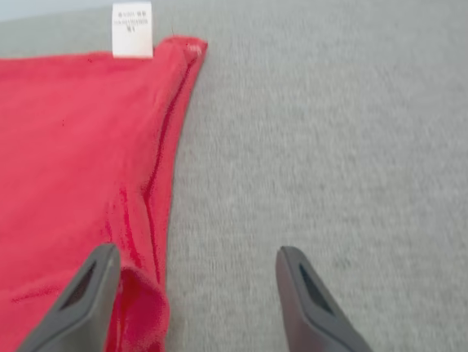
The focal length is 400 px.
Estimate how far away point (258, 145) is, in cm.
19.6
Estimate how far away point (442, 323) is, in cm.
13.7
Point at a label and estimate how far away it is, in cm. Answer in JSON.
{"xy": [133, 13], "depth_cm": 24.4}
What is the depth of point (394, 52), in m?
0.23
